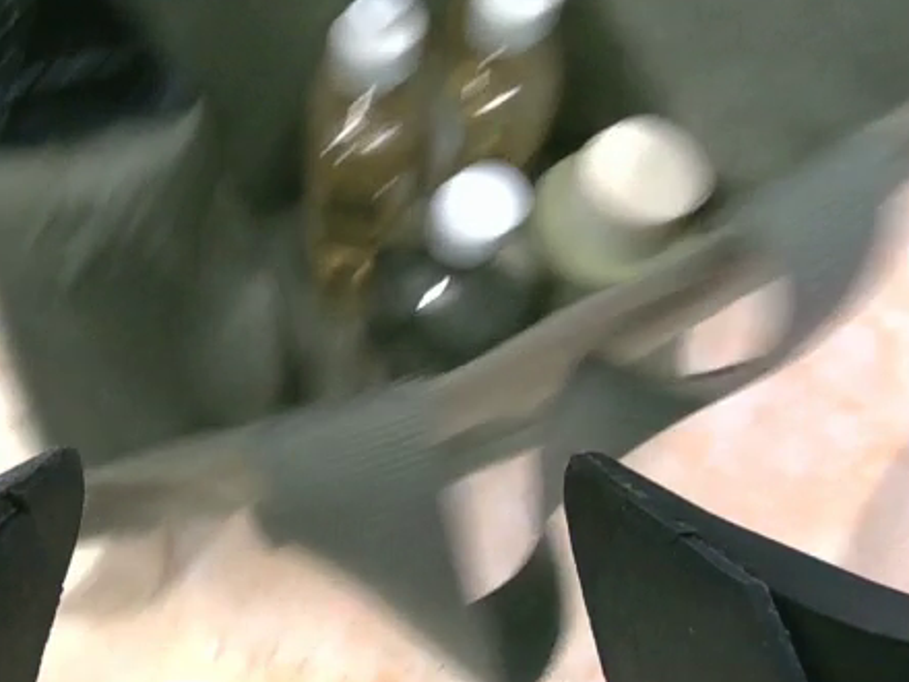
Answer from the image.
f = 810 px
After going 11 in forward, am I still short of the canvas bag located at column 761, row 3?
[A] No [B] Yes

A

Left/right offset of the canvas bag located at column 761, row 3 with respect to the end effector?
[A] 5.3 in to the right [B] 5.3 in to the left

A

